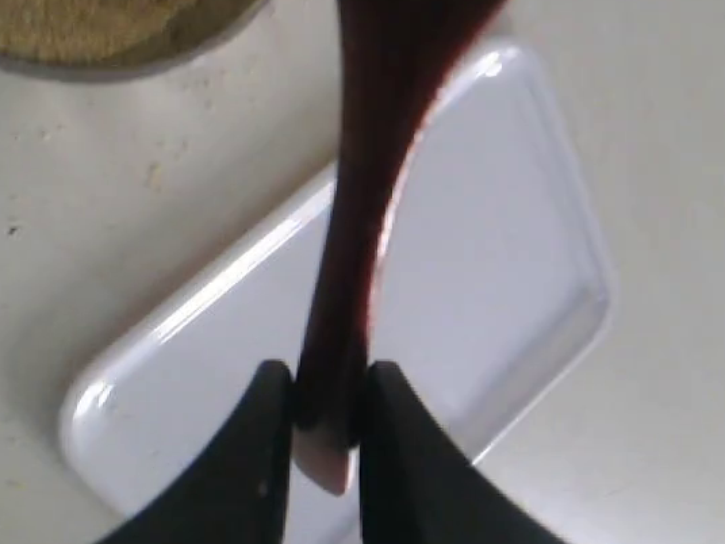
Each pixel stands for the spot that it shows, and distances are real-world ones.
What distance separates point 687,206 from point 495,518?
1.295 feet

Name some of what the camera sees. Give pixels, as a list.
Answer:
- wooden spoon (365,140)

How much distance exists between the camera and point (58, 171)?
9.12 inches

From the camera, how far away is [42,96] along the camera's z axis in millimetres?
222

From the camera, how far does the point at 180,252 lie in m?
0.263

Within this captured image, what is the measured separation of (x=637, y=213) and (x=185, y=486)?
37.0 centimetres

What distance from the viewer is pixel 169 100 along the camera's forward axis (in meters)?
0.243

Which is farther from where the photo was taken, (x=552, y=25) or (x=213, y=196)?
(x=552, y=25)

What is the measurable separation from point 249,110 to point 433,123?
8.9cm

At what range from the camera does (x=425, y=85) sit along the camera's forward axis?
80 mm

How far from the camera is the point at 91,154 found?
0.772ft

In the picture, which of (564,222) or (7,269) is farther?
(564,222)

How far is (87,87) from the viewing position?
22.7 centimetres

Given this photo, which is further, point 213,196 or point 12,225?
point 213,196

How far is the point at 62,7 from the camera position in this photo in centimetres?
17.7

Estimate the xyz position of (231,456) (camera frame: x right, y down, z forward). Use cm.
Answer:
(-1.6, 2.3, 8.5)

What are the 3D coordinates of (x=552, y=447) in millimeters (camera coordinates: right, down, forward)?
(116, 107, 425)

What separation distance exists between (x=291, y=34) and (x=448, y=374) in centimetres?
19.3
